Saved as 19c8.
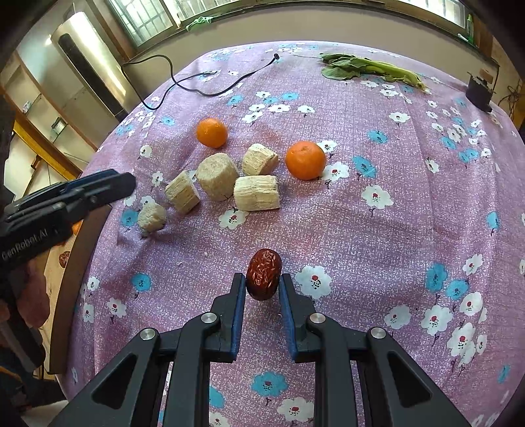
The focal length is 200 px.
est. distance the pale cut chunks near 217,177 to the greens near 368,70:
29.8 centimetres.
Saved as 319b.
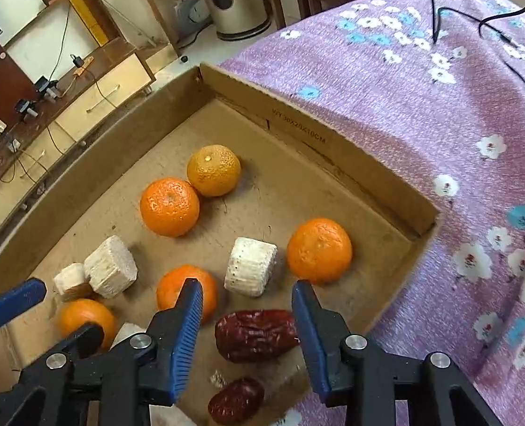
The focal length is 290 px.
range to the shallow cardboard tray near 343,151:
15.4 centimetres.
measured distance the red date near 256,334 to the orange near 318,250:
5.0 centimetres.
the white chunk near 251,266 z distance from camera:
13.9 centimetres.
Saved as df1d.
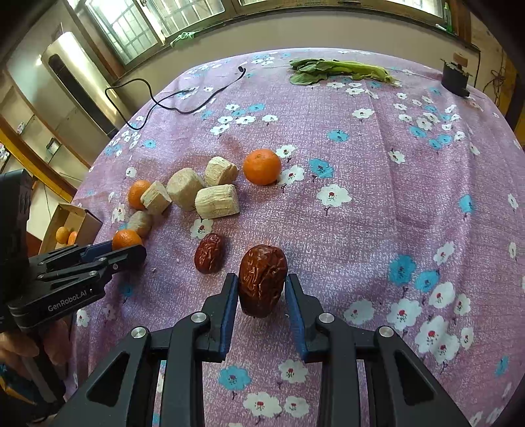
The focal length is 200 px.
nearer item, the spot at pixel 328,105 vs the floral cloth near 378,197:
The floral cloth near 378,197.
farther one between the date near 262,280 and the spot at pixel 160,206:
The spot at pixel 160,206.
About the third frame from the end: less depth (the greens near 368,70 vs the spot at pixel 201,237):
The spot at pixel 201,237.
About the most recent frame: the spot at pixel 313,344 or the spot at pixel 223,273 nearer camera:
The spot at pixel 313,344.
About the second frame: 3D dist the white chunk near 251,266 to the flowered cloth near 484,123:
21.9 centimetres.
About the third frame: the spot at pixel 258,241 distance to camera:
15.6 centimetres.
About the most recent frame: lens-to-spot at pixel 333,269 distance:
13.3 centimetres.
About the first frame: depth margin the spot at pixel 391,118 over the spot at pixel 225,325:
9.6 centimetres.
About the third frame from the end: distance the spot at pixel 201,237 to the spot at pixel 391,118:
24.4 centimetres.
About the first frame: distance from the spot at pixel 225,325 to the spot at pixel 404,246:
13.3 centimetres.
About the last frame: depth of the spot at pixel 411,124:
16.7 centimetres.
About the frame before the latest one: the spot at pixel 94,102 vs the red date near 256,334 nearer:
The red date near 256,334.
